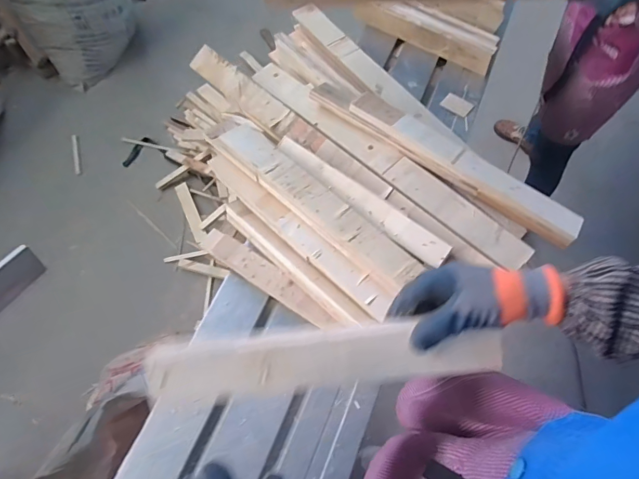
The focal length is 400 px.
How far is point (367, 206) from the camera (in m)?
0.61
